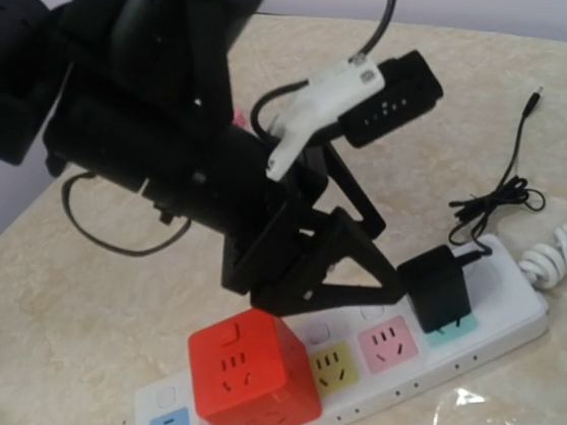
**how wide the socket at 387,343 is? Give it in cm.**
Looks like 3.4 cm.

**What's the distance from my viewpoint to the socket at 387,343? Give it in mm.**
About 335 mm.

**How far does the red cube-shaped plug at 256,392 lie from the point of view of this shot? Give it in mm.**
I'd say 280 mm.

